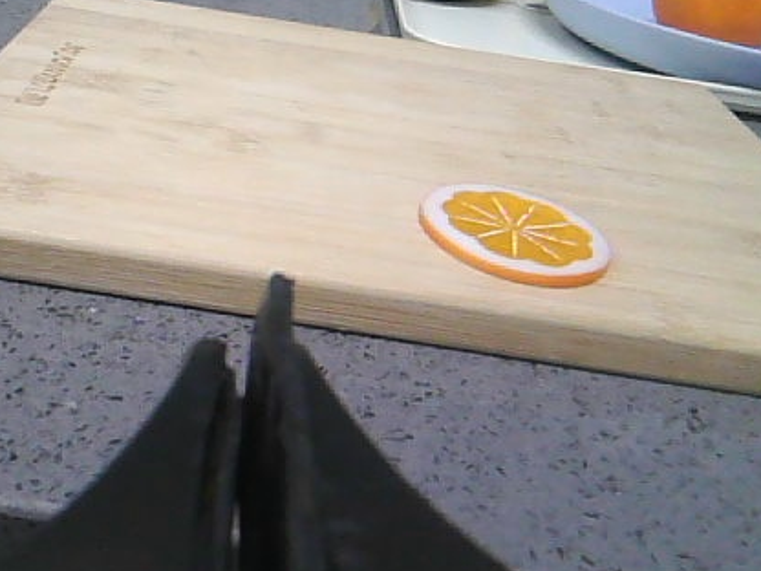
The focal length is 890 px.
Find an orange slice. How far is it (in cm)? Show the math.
Position in the image: (514, 235)
Opposite edges: (424, 204), (607, 265)
Size in the image = sqrt((607 - 424)^2 + (265 - 204)^2) = 193 px
Real size: about 5.7 cm
Distance from the camera = focal length * real size / size in the image = 890 * 5.7 / 193 = 26.3 cm
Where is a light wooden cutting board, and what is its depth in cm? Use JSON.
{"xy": [149, 150], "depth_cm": 30.2}
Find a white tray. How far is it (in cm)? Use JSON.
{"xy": [509, 22], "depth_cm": 56.9}
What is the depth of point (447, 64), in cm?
43.0
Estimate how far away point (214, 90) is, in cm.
36.0
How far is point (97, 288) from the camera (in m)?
0.25
